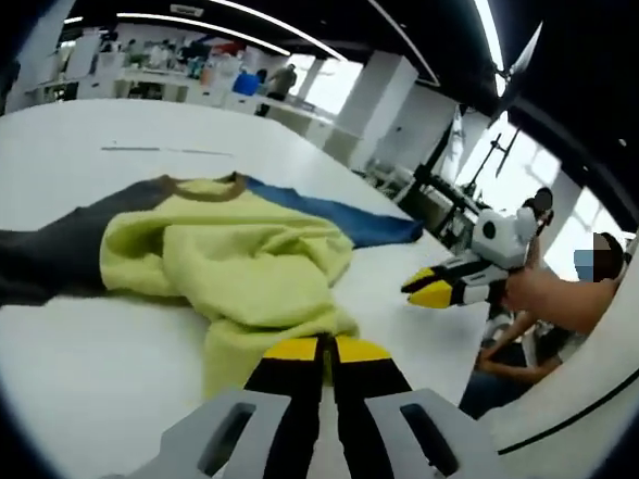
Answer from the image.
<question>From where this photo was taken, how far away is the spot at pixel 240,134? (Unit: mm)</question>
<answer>611mm from the camera.</answer>
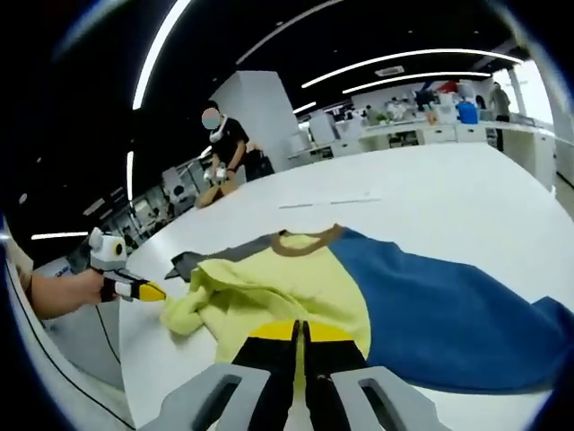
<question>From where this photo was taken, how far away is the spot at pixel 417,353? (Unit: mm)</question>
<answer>102mm from the camera.</answer>
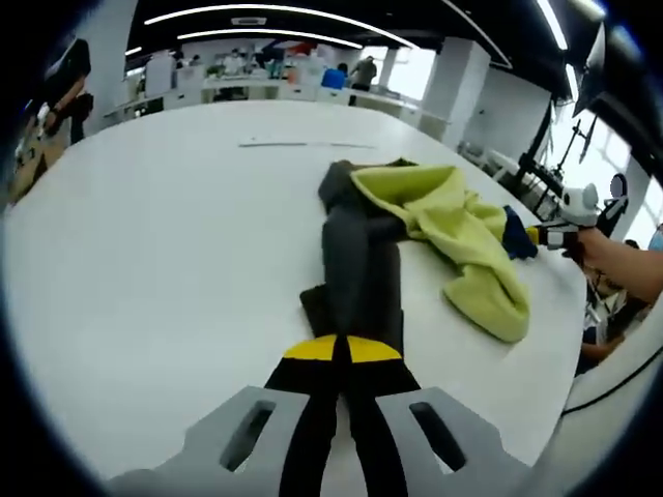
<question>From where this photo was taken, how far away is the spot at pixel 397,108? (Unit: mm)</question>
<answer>2480mm from the camera.</answer>
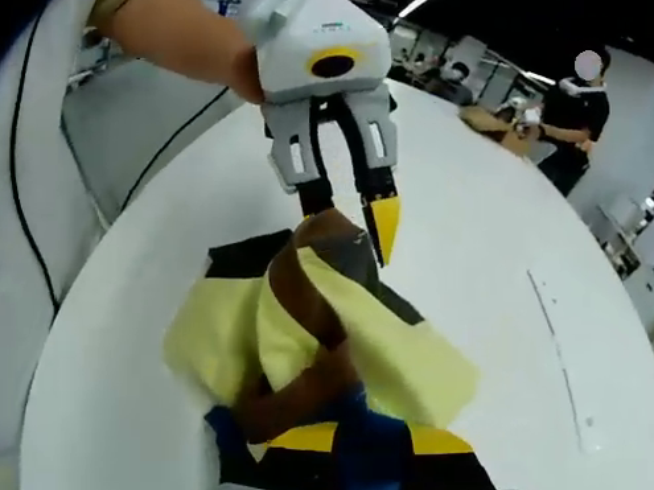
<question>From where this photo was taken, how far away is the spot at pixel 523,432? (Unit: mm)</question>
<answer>172mm from the camera.</answer>
